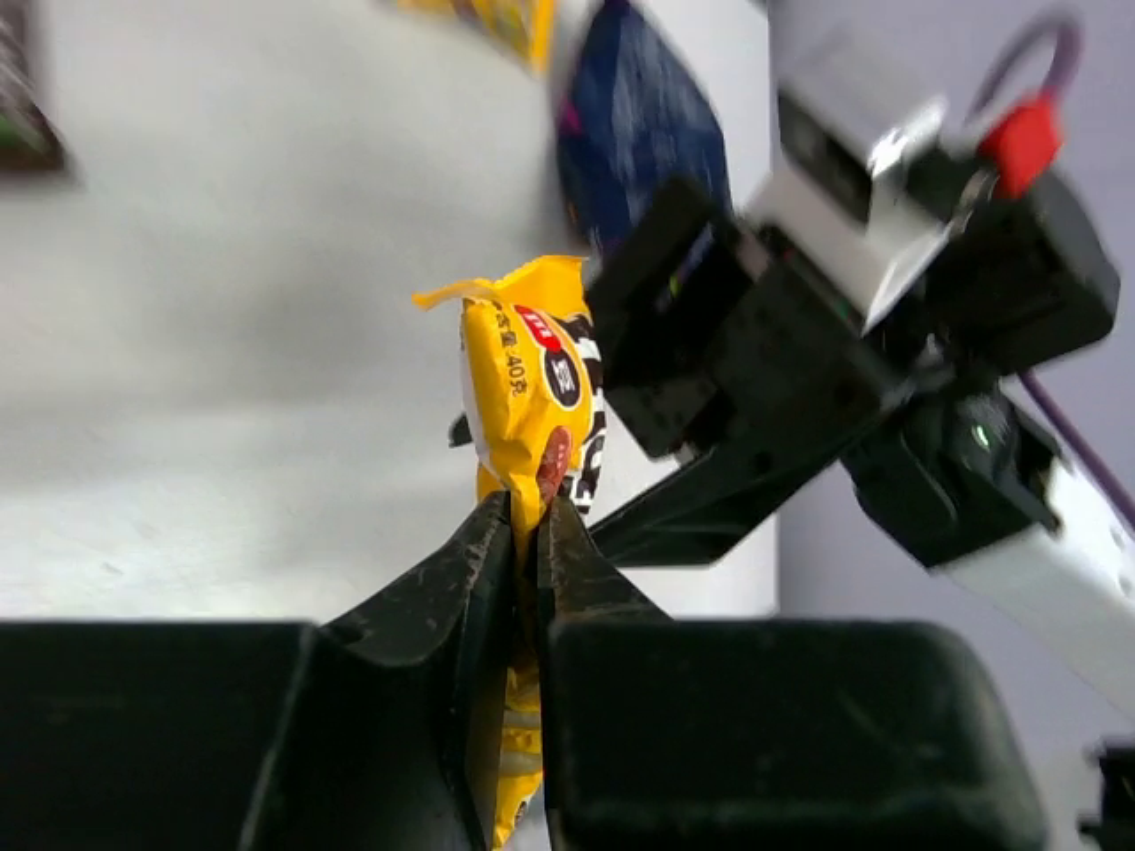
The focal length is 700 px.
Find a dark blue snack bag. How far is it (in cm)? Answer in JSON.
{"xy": [635, 124], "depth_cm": 48.7}
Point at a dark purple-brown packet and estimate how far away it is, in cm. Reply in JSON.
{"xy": [29, 142], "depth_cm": 25.7}
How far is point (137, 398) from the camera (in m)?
0.299
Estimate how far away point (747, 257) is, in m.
0.242
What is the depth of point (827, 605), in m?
0.823
